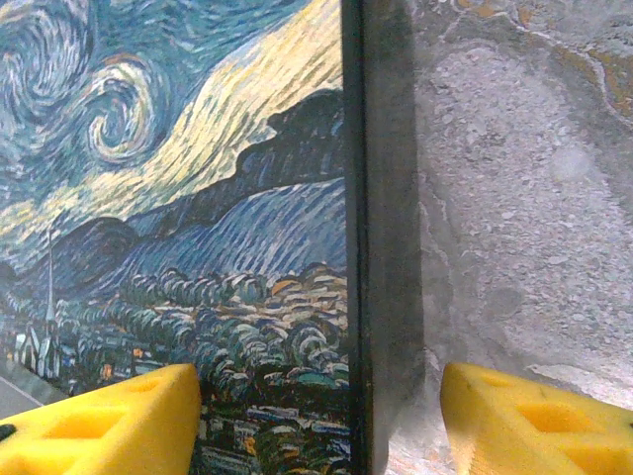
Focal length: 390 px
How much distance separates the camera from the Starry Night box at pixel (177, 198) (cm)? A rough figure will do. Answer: Close to 10 cm.
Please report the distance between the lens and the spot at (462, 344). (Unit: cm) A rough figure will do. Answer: Depth: 15 cm.
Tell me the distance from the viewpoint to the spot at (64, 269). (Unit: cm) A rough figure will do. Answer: About 12 cm from the camera.
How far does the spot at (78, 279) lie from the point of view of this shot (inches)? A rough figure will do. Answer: Its depth is about 5 in.
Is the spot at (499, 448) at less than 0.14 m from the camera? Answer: Yes
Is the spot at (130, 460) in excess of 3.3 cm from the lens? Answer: Yes
